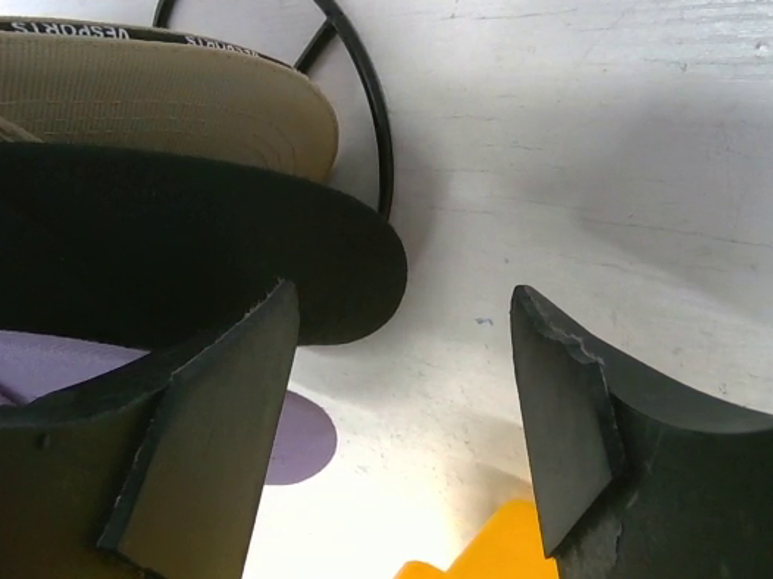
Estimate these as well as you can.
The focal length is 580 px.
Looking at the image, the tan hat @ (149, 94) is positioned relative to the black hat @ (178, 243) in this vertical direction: up.
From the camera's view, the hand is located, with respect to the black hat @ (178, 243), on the right.
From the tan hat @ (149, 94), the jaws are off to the right as seen in the photo.
